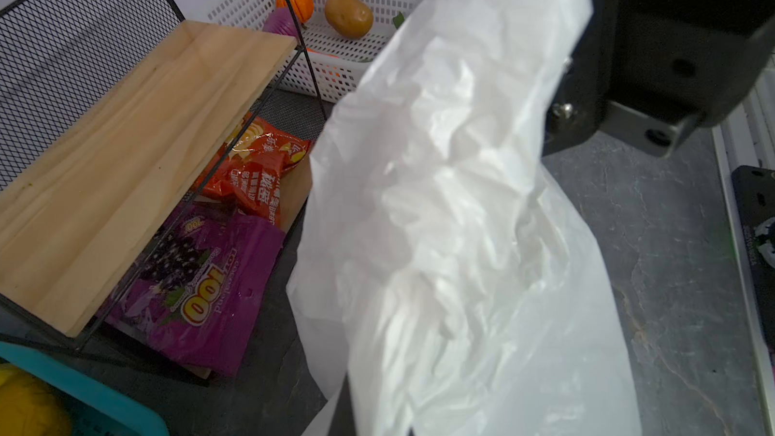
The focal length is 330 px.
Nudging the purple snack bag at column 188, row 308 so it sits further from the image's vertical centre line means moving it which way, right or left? left
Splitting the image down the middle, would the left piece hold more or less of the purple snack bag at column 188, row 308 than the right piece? more
